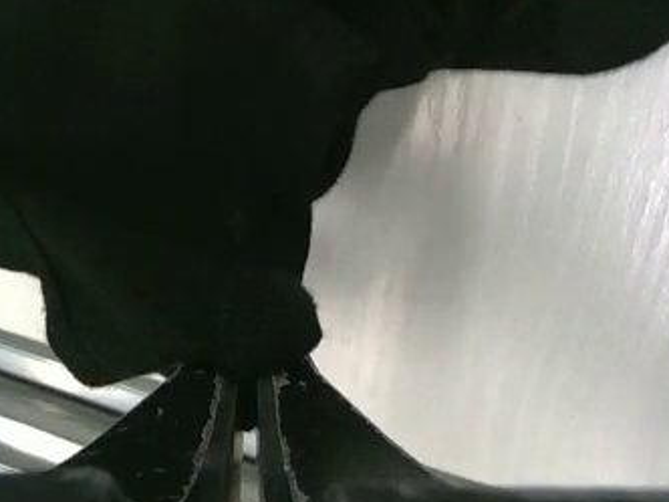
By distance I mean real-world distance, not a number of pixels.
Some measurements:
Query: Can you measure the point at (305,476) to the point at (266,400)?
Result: It comes to 2.5 cm.
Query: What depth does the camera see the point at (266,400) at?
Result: I'd estimate 9.9 cm.
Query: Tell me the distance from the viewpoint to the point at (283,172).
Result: It's about 18.1 cm away.
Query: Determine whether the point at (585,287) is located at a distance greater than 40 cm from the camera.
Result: no
